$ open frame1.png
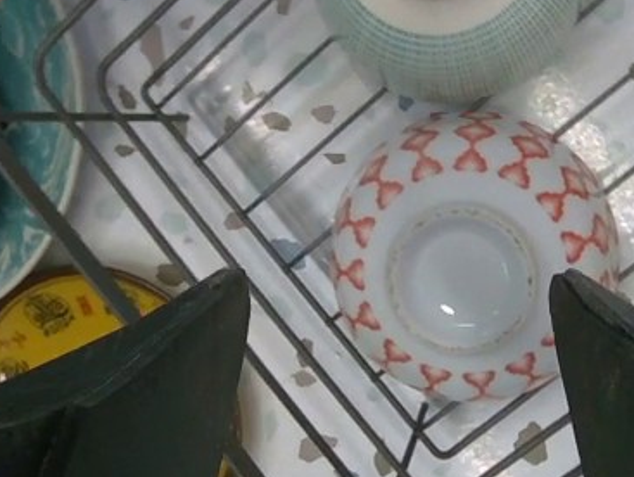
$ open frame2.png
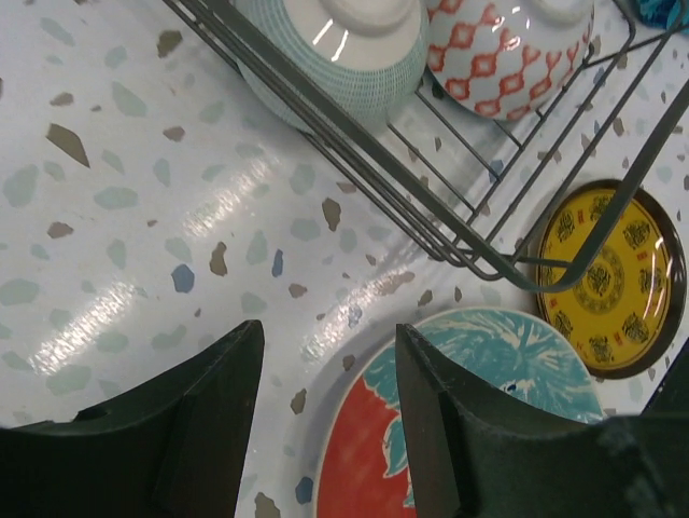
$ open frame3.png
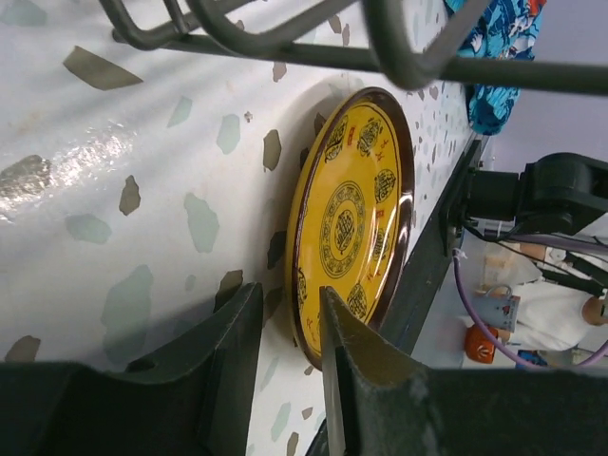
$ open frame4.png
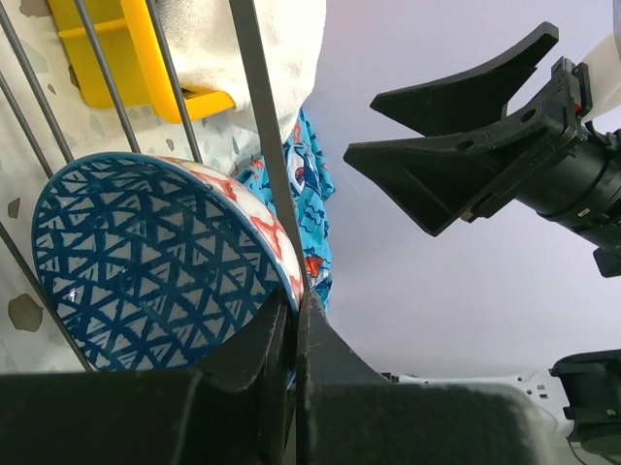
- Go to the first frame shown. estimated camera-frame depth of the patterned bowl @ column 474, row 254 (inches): 8.7
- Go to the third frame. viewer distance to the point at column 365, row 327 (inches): 3.9
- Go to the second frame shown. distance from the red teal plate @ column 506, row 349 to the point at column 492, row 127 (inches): 6.3
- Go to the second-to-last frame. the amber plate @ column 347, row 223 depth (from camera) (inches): 8.4
